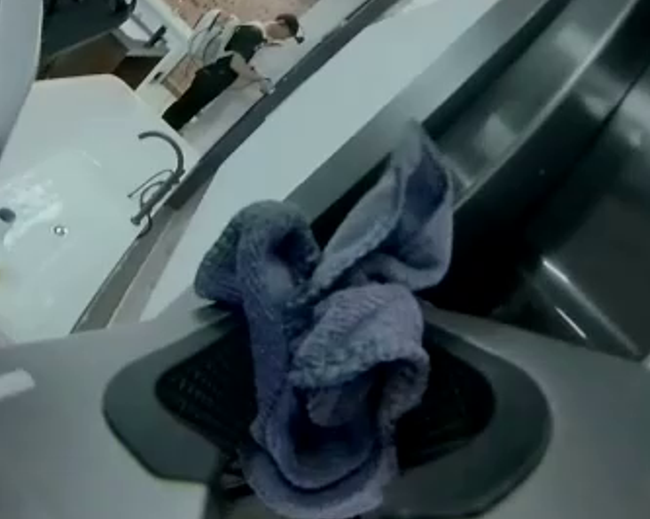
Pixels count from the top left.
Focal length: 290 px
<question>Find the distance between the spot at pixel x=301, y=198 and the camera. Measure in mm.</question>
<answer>Roughly 194mm from the viewpoint.</answer>
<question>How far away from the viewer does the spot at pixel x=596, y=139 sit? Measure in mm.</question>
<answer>Roughly 105mm.</answer>
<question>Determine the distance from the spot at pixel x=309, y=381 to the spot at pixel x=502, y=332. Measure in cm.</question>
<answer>I'd say 5.6cm.</answer>
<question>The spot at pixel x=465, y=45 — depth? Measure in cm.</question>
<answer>Around 14.8cm.</answer>
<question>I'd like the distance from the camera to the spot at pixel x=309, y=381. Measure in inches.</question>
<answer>Around 3.4in.</answer>
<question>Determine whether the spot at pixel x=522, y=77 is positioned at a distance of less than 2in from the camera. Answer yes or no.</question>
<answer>No.</answer>
